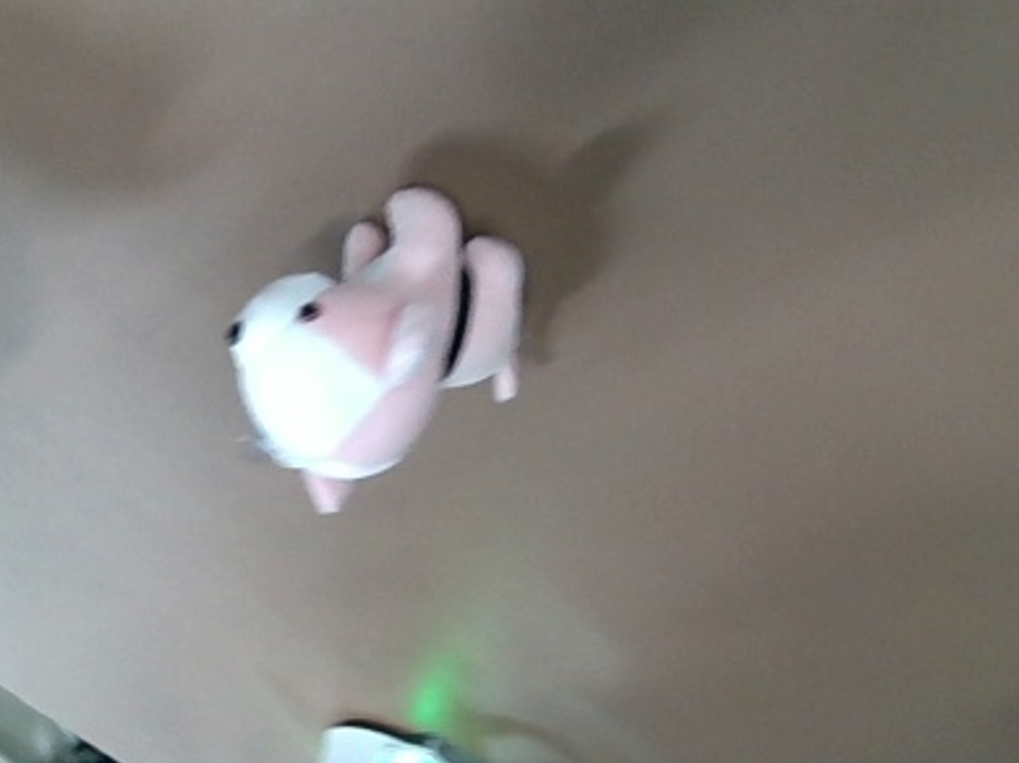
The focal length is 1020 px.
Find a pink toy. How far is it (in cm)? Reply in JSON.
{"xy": [343, 361], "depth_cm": 51.0}
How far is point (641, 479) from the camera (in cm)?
70.9
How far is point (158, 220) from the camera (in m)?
0.680
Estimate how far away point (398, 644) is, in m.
1.010
